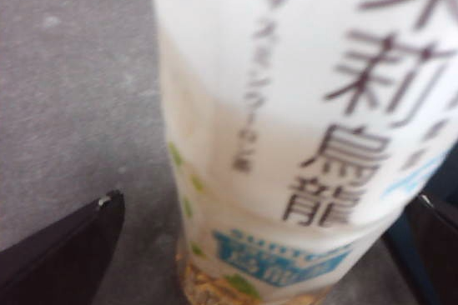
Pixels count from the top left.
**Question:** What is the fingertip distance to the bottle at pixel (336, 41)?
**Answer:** The gap between the jaw tips and the bottle at pixel (336, 41) is about 87 mm.

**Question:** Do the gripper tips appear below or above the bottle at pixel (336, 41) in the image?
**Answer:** The gripper tips appear below the bottle at pixel (336, 41) in the image.

